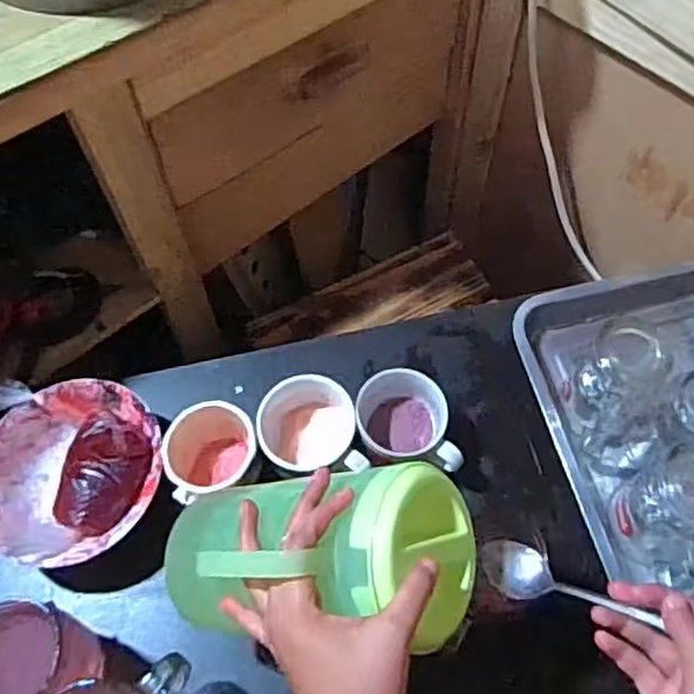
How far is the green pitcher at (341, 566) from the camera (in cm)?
48.7
